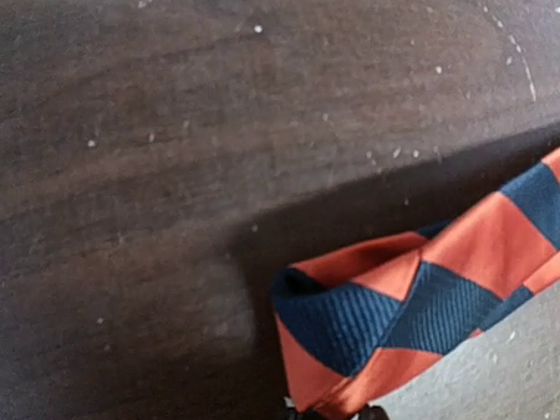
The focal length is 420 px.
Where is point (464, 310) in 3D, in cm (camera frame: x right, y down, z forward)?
(4.8, 2.7, 10.1)

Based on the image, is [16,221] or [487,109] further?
[487,109]

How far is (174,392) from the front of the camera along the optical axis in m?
0.09

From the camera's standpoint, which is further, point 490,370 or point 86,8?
point 490,370

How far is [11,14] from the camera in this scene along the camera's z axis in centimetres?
7.9

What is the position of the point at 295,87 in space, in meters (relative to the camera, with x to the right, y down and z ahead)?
(0.003, -0.030, 0.099)

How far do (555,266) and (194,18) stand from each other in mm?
135

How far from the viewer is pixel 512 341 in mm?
118

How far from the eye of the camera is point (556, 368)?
0.13m

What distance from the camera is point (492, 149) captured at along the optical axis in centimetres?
11.7

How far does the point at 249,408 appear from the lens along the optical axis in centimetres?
9.3

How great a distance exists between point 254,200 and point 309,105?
0.03 metres

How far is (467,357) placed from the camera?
0.11 meters

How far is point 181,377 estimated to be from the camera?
0.09 metres

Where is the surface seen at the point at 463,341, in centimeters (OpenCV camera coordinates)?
(5.1, 3.8, 10.7)

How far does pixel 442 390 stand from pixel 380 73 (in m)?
0.09

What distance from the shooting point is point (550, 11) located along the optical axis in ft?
0.44

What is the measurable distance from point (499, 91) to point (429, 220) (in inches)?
2.09

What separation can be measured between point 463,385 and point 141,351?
3.65 inches

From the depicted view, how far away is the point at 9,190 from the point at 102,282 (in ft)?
0.10

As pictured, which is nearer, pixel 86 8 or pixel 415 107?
pixel 86 8
